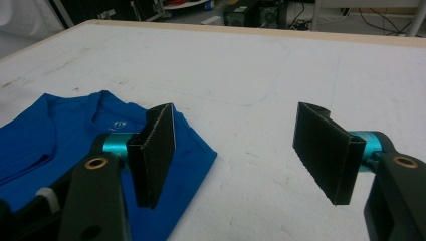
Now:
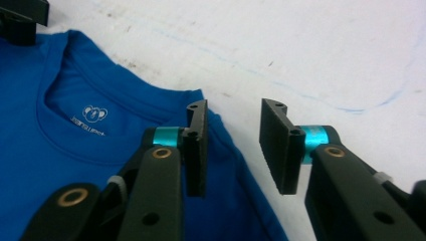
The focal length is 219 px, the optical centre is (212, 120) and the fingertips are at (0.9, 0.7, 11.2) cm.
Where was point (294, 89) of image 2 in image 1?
[220, 102]
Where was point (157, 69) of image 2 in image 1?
[150, 104]
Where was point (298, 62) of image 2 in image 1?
[222, 90]
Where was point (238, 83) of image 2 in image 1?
[193, 103]
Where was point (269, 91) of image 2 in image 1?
[208, 104]
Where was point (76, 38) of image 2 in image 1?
[105, 94]
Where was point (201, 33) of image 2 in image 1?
[173, 85]
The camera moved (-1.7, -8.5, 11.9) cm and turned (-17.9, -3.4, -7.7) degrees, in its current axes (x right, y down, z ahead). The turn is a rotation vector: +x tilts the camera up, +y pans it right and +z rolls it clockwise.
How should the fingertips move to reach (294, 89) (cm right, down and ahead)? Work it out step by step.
Same point in image 1: (220, 102)
Lens distortion: small
Without the rotation = (220, 102) rotated by (17.9, 3.4, 7.7) degrees = (242, 31)
Disparity in y = 31 - 89 = -58 px
Pixels from centre = 31 - 120 = -89 px
Depth = (focal length * move down - pixels from centre * move ahead) / disparity = (219 * (-8.5) - (-89) * 11.9) / (-58) = (-1861.5 - (-1059.1)) / (-58) = -802.4 / (-58) = 13.8 cm
Right of the camera = (x - centre x) * depth / focal length = (294 - 212) * 13.8 / 219 = 5.2 cm
Down from the camera = (y - centre y) * depth / focal length = (89 - 120) * 13.8 / 219 = -2.0 cm
Offset = (right, down, depth) - fingertips = (5.2, -2.0, 13.8) - (0.9, 0.7, 11.2) = (4.3, -2.7, 2.6) cm
Between the fingers? no
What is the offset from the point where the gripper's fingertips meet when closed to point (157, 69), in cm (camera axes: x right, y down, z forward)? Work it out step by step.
Same point in image 1: (150, 104)
Lens distortion: small
Without the rotation = (150, 104) rotated by (17.9, 3.4, 7.7) degrees = (167, 24)
Disparity in y = 24 - 69 = -45 px
Pixels from centre = 24 - 120 = -96 px
Depth = (focal length * move down - pixels from centre * move ahead) / disparity = (219 * (-8.5) - (-96) * 11.9) / (-45) = (-1861.5 - (-1142.4)) / (-45) = -719.1 / (-45) = 16.0 cm
Right of the camera = (x - centre x) * depth / focal length = (157 - 212) * 16.0 / 219 = -4.0 cm
Down from the camera = (y - centre y) * depth / focal length = (69 - 120) * 16.0 / 219 = -3.7 cm
Offset = (right, down, depth) - fingertips = (-4.0, -3.7, 16.0) - (0.9, 0.7, 11.2) = (-4.9, -4.4, 4.8) cm
Between the fingers? no
